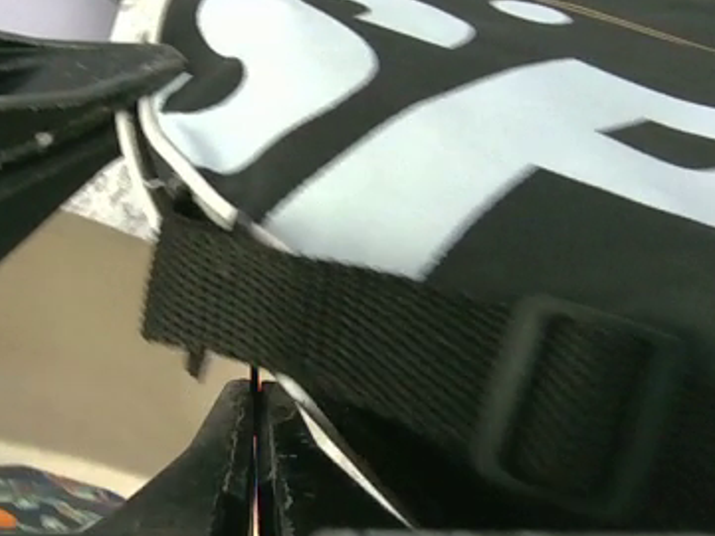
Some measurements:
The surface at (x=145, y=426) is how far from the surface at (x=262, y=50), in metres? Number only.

0.201

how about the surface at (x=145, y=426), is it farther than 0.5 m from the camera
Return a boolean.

false

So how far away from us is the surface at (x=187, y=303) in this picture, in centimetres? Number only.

12.9

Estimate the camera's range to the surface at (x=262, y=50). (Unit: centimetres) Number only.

18.0

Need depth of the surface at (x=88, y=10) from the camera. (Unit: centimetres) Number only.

74.4

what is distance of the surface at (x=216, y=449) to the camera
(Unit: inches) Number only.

4.1

